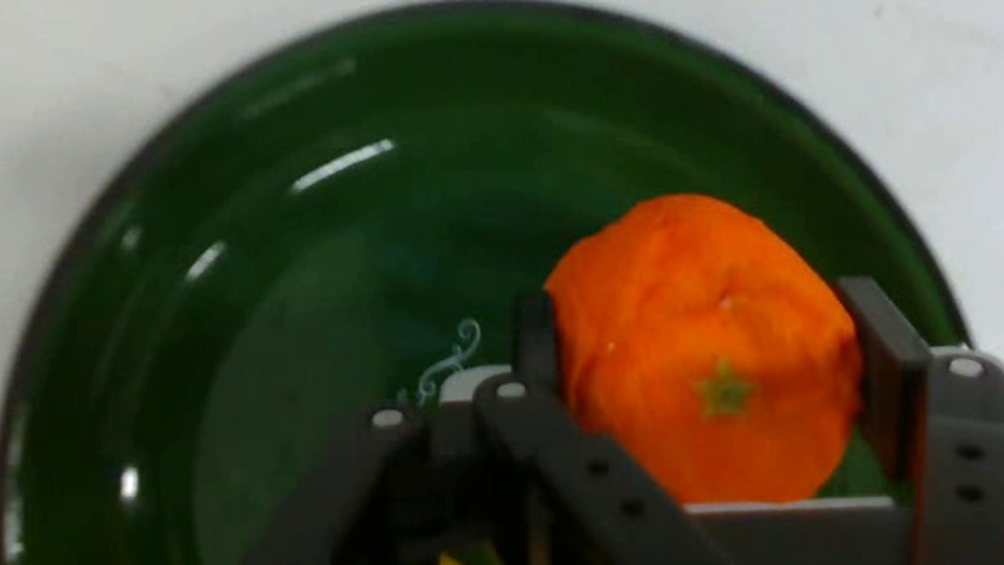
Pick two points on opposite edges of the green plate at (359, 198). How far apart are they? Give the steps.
Actual size ≈ 19.8 cm
Edges: (2, 424), (815, 121)
Size in pixels = sqrt((815 - 2)^2 + (424 - 121)^2) = 868 px
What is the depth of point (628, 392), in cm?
16.5
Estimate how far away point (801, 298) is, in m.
0.18
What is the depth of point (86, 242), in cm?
24.5
